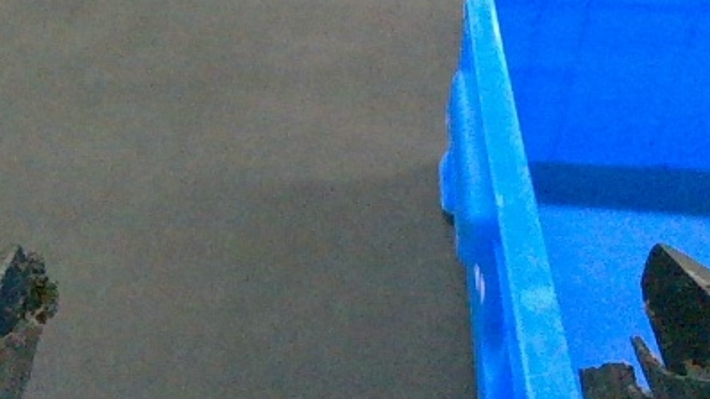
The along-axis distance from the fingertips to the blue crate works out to 0.340 m.
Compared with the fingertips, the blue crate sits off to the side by 0.232 m right.
